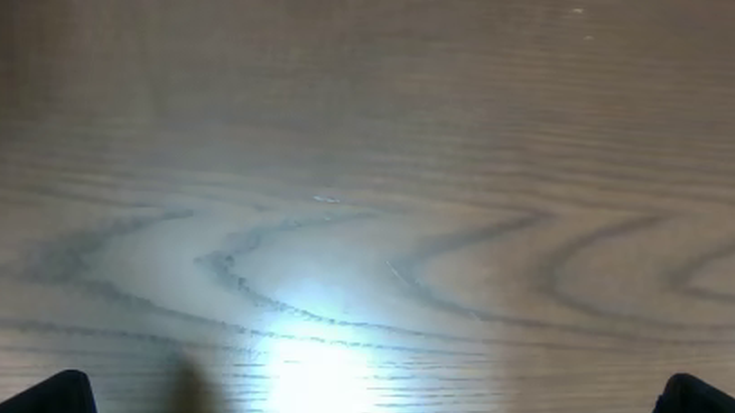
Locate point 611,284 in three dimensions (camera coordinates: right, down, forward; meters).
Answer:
(0.167, 0.053, 0.400)

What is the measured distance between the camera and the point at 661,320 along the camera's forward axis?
411 millimetres

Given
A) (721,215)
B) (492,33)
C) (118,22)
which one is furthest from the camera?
(721,215)

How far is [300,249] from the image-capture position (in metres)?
0.365

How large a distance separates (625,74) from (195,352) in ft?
1.068

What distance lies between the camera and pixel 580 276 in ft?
1.300

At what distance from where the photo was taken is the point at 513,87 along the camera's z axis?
0.365 metres

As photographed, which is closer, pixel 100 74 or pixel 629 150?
pixel 100 74

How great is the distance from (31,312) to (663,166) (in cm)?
41.1

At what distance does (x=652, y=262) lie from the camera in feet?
1.319

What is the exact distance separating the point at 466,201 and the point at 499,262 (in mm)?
48

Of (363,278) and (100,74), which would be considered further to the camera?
(363,278)

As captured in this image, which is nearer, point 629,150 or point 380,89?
point 380,89

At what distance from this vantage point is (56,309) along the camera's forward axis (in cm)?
35.1

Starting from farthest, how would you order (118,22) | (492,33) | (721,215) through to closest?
1. (721,215)
2. (492,33)
3. (118,22)

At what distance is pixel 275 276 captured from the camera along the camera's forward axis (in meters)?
0.366

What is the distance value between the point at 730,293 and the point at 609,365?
0.335ft

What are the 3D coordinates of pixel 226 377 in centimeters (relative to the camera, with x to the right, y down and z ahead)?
(-9.0, 10.9, 37.4)

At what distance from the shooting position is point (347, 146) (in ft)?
1.172

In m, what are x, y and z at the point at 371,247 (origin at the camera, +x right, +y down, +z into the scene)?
(0.002, 0.026, 0.372)

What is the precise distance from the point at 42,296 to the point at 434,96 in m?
0.264

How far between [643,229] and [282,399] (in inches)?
10.50

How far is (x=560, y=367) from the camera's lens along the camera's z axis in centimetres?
40.7
